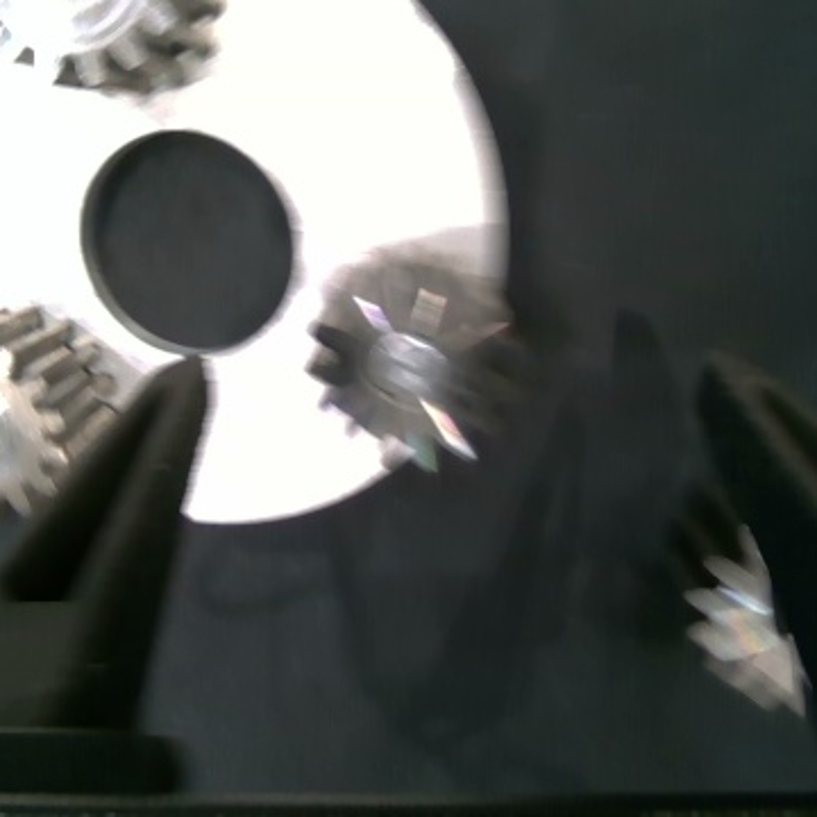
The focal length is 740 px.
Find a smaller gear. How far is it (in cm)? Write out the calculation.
Position in the image: (409, 325)
Endpoints: (325, 311), (496, 405)
Size in the image = √((496 − 325)² + (405 − 311)²) = 195 px
Real size ≈ 4.1 cm
Depth = focal length × real size ÷ size in the image = 740 × 4.1 ÷ 195 = 15.6 cm
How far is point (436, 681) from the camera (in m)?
0.206
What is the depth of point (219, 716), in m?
0.215
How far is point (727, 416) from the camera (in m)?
0.114
